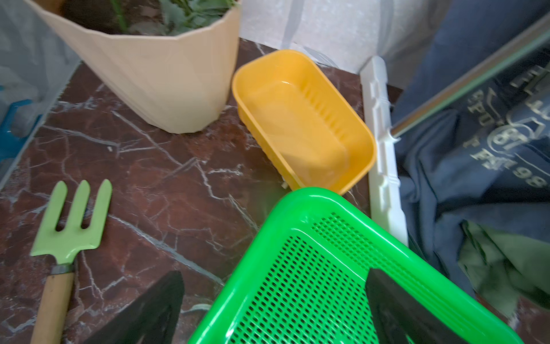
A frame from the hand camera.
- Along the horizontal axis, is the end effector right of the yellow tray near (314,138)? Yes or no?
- no
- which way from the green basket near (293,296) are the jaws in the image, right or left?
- left
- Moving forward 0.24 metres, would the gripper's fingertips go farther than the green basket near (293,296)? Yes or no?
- yes
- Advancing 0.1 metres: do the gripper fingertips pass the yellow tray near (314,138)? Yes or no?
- no
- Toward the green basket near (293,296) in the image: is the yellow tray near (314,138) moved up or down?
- down
